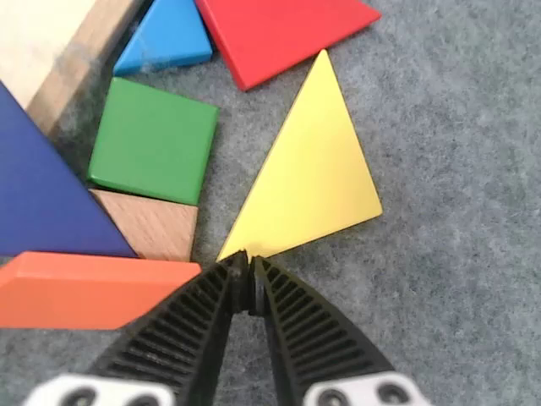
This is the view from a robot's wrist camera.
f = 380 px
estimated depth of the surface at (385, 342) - 15.1 centimetres
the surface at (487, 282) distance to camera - 16.5 centimetres
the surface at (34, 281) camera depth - 10.2 centimetres
